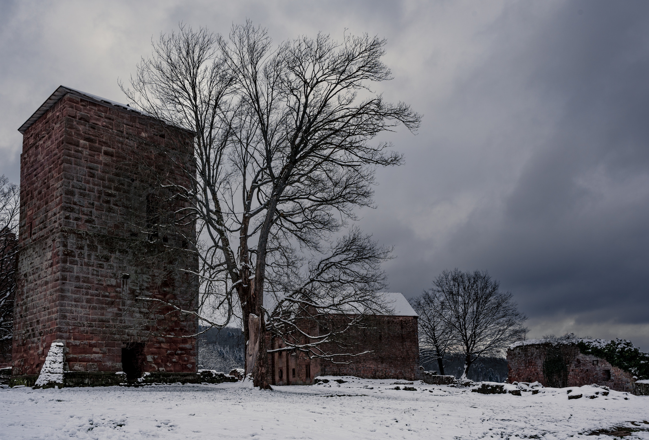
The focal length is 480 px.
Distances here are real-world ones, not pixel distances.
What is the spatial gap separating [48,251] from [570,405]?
56.8 ft

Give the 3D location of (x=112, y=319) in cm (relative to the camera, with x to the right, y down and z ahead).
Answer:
(-700, 328, 1584)

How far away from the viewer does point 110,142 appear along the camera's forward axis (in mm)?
16969

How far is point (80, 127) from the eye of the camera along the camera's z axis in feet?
53.5

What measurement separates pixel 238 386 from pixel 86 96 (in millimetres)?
11135

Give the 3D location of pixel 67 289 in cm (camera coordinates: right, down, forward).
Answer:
(-800, 218, 1495)

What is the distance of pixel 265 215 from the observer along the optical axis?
17.2m

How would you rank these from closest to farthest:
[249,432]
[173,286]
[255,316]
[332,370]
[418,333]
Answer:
[249,432] < [255,316] < [173,286] < [332,370] < [418,333]

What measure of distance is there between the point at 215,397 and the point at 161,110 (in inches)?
387

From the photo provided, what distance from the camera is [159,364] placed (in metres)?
17.0

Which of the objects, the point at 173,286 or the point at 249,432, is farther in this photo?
the point at 173,286

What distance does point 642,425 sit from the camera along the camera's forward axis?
10.8 metres

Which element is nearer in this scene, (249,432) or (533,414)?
(249,432)

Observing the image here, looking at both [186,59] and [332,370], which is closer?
[186,59]

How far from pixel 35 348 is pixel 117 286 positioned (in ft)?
10.1

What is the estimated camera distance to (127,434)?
6645 mm

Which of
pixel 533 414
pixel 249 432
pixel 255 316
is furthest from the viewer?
pixel 255 316

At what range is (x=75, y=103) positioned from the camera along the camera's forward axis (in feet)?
53.6

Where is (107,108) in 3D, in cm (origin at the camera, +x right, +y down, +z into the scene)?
(-778, -401, 1720)

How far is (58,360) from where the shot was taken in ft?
46.4

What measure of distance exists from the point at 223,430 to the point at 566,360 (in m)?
23.7

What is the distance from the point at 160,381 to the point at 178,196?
21.6ft

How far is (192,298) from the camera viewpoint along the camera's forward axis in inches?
679
